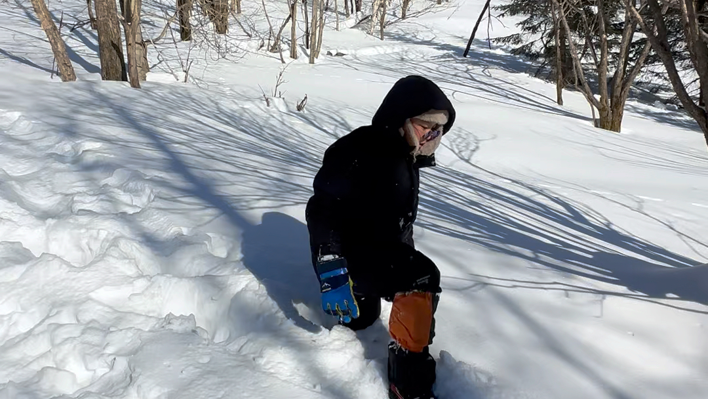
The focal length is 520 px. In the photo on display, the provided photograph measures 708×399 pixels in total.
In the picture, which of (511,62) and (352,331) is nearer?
(352,331)

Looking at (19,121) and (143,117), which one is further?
(143,117)

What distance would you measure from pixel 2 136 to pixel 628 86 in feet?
38.3

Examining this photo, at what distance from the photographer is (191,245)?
2.76 meters

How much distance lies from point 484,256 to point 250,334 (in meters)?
1.49

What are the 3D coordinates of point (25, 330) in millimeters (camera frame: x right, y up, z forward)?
(-1280, -509, 2018)

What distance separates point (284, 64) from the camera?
16.5 meters

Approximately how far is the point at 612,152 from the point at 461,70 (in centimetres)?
1166

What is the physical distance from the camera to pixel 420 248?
3109mm

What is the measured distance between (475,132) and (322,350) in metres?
8.34

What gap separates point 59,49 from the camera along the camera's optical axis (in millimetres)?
8117

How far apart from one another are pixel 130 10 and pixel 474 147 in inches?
255

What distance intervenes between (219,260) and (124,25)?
26.7ft

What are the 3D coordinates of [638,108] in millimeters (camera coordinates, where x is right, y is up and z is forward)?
(9792, 3121, 17812)

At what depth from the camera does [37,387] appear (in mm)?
1709

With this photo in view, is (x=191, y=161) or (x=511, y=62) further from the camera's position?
(x=511, y=62)

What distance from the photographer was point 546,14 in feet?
51.2

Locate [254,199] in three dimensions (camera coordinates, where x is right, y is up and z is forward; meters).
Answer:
(-0.72, 0.00, 3.71)

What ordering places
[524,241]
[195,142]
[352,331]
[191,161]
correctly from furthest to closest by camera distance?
[195,142] > [191,161] > [524,241] > [352,331]

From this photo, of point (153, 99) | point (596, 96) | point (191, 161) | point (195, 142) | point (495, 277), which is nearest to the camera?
point (495, 277)

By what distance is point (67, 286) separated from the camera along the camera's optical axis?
7.36 ft

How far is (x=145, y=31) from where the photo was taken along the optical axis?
601 inches

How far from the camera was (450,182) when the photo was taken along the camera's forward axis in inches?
230
